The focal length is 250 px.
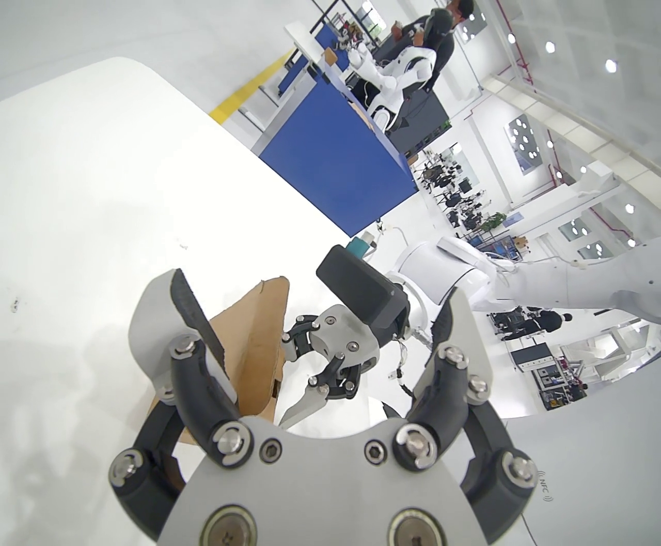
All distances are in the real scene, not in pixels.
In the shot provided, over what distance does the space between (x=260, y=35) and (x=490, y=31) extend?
5635 mm

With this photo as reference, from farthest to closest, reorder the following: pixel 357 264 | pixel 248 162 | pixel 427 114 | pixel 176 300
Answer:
pixel 427 114, pixel 248 162, pixel 357 264, pixel 176 300

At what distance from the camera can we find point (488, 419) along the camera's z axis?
2.99 inches

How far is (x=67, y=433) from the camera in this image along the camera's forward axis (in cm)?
16.3

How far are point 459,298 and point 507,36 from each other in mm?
8540

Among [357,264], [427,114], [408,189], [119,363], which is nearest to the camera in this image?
[357,264]

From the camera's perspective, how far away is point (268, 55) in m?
2.92

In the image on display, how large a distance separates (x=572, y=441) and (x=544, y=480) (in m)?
0.07

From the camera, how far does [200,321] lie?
8.9 cm

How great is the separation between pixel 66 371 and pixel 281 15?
19.158ft

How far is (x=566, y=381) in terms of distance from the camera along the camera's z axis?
503.3 centimetres

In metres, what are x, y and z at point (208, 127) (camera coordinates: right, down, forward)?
(-0.204, -0.274, 0.436)

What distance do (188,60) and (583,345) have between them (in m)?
8.22

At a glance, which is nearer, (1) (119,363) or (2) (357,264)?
(2) (357,264)

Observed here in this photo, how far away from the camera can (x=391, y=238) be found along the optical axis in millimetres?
3282

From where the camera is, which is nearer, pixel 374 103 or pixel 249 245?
pixel 249 245

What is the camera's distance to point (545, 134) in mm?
5303

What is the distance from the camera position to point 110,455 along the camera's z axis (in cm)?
17.5

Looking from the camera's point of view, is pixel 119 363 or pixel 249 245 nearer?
pixel 119 363

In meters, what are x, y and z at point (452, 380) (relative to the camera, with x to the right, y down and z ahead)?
(0.041, 0.032, 0.077)

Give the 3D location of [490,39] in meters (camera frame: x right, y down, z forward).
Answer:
(3.880, -5.506, 5.116)

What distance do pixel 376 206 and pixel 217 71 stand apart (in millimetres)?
1940

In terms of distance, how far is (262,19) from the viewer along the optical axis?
10.773 feet
